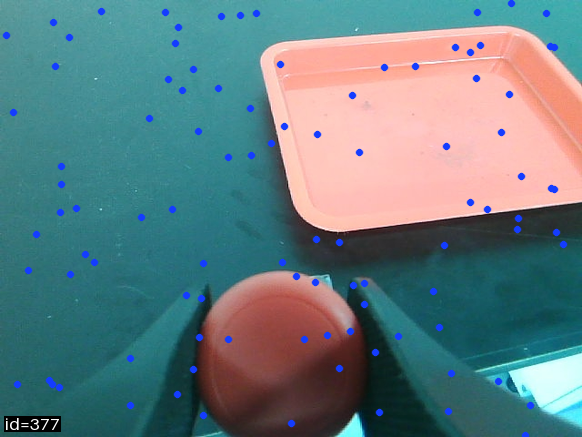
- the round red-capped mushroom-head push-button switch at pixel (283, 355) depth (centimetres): 9.1
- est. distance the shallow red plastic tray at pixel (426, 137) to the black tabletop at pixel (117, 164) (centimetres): 31.2
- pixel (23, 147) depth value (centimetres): 44.4
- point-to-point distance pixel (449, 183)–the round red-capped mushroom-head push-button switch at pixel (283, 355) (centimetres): 37.7
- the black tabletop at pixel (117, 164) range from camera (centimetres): 43.4
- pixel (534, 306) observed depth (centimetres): 35.7
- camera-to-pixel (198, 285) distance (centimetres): 35.6
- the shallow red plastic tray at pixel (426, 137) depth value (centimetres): 46.8
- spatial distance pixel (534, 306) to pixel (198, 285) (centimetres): 26.4
